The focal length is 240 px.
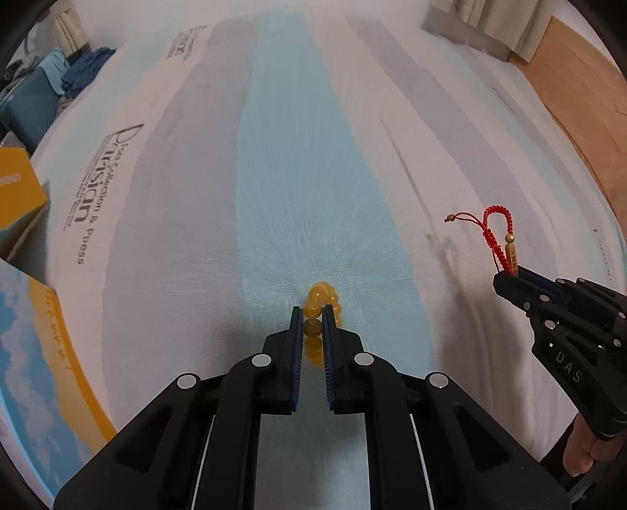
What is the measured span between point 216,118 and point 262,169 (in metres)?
0.139

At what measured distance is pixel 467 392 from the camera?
15.9 cm

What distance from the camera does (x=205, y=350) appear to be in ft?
0.536

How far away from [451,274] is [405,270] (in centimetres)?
5.1

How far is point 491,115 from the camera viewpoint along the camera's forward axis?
38.7 centimetres

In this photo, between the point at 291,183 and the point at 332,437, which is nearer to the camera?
the point at 332,437

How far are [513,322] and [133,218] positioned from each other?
42.9 centimetres

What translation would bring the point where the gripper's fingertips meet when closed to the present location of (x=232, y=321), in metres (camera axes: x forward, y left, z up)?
(0.045, 0.060, -0.014)

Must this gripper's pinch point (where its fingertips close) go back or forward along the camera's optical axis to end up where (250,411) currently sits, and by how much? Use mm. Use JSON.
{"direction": "back", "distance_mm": 79}

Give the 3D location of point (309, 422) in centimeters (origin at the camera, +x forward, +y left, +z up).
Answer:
(15.0, 0.1, -12.3)

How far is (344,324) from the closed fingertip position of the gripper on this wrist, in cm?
5.8

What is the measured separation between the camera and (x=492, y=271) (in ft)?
0.682

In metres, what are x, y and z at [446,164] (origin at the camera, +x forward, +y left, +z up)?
(0.273, -0.185, 0.127)

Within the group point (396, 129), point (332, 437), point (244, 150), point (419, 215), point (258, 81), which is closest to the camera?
point (332, 437)

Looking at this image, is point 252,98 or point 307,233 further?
point 252,98

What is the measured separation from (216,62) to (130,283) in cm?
51.0

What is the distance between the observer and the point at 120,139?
269 millimetres

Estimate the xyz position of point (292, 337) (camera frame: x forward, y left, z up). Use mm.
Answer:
(92, 7, -31)

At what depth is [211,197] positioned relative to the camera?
0.222 metres

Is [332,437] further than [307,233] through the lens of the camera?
No

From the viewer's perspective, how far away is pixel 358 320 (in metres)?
0.182

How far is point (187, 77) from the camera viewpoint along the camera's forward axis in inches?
13.90

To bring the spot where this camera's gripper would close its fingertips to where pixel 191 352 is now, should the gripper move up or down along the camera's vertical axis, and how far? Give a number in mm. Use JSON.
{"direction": "down", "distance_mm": 39}

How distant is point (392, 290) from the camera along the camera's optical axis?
0.633 ft

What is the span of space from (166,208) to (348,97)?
1.040 feet

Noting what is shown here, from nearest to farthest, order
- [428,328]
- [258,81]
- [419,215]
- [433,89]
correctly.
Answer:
[428,328]
[419,215]
[258,81]
[433,89]

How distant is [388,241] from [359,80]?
35.4 cm
